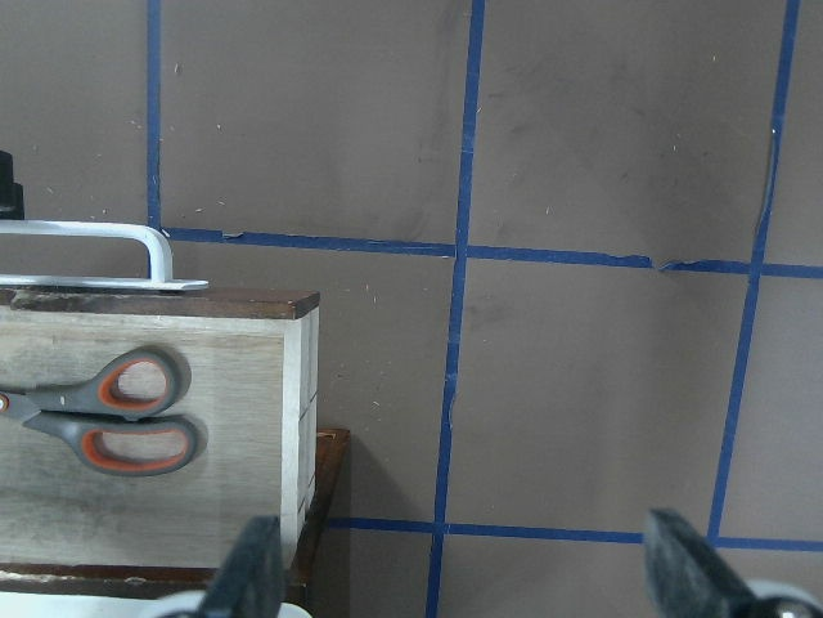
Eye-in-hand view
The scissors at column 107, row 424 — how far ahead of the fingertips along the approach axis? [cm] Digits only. 15.4
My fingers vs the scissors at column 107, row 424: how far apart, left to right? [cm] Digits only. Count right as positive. -17.7
